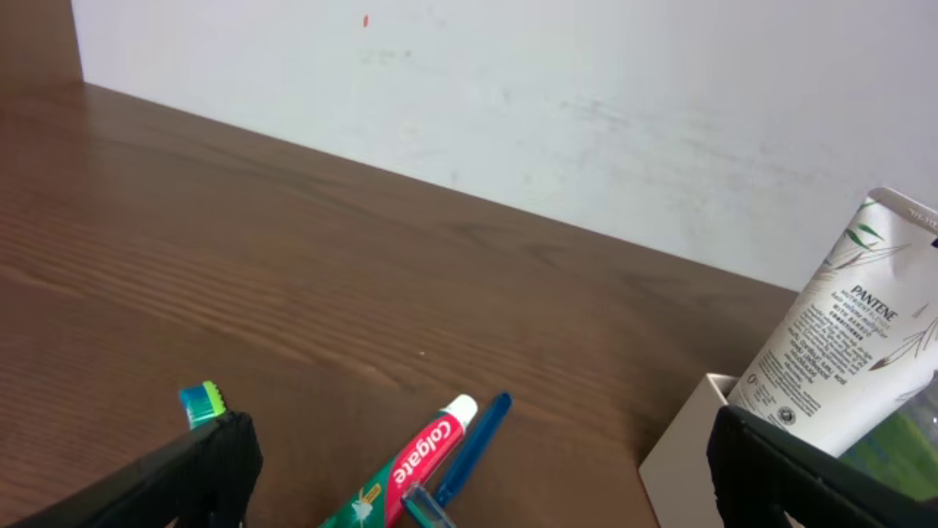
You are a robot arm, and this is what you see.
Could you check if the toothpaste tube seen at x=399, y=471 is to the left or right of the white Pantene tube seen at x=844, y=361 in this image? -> Left.
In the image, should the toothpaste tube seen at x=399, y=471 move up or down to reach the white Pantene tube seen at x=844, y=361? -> Up.
